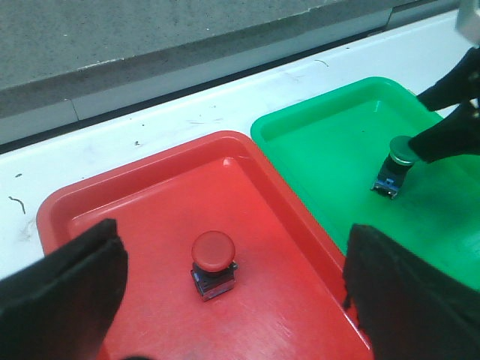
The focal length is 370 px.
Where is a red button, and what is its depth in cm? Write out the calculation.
Position in the image: (212, 249)
Opposite edges: (192, 251), (235, 251)
Size in pixels = 235 − 192 = 43 px
Physical size ≈ 3.7 cm
Depth = focal length × physical size / size in pixels = 370 × 3.7 / 43 = 31.8 cm
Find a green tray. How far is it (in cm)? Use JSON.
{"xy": [325, 142], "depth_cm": 51.3}
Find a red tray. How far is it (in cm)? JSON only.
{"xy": [212, 183], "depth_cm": 45.9}
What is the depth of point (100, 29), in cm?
49.8
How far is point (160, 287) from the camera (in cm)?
37.2
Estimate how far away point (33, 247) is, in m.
0.40
